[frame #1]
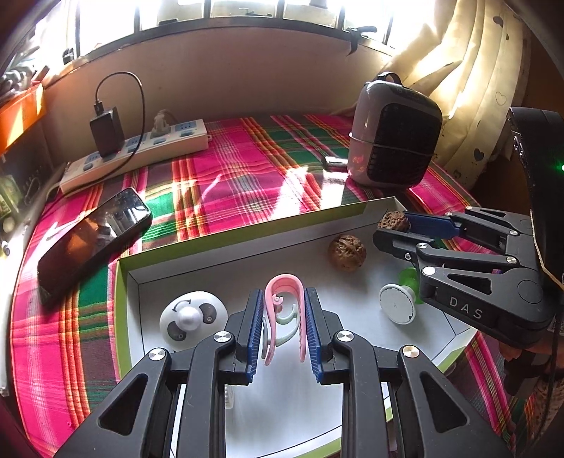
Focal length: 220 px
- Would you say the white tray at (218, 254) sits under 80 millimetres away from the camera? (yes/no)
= no
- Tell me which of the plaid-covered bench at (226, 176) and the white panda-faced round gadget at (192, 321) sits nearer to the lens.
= white panda-faced round gadget
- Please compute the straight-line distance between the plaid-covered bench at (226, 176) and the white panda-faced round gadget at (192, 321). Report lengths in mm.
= 175
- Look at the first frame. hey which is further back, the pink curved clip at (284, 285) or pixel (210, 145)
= pixel (210, 145)
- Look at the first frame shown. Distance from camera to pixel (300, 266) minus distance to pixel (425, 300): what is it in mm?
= 72
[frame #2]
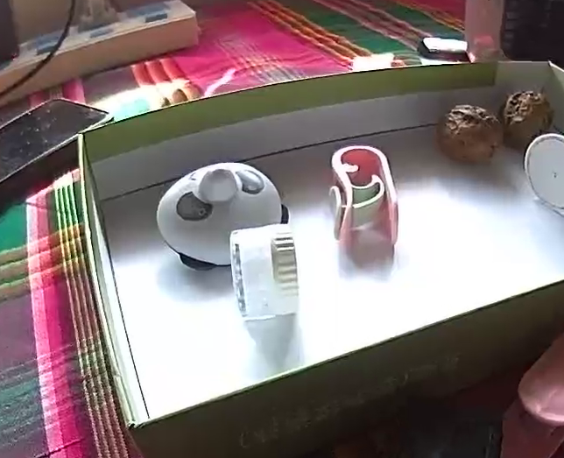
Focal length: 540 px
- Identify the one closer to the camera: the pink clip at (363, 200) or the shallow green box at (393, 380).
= shallow green box
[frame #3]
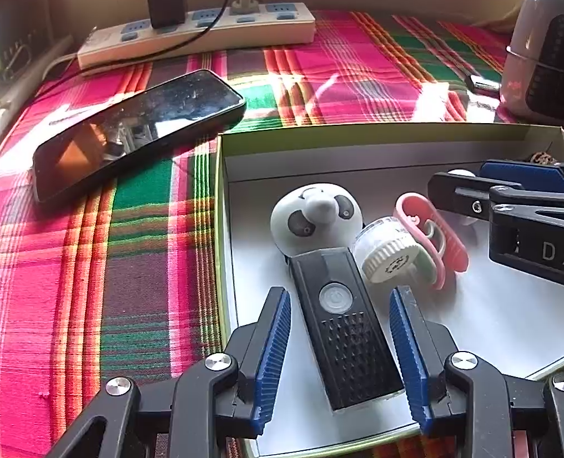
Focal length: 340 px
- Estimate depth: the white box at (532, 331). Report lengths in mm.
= 133
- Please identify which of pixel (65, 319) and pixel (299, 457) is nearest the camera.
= pixel (299, 457)
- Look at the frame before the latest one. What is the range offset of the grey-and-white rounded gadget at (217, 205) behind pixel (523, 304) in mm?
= 62
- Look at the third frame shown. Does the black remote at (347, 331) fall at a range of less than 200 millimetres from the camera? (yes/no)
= yes
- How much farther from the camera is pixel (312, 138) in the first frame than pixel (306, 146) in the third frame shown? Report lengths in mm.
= 156
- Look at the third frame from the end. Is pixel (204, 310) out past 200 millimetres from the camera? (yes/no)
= no
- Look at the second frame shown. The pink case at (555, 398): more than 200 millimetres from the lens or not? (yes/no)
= no
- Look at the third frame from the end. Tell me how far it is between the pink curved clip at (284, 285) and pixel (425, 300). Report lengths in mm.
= 81
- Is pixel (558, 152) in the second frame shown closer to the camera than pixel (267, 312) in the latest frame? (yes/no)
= no
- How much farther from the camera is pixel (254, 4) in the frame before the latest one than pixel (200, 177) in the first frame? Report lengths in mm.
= 263
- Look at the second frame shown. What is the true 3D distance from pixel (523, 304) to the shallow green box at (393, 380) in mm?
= 38
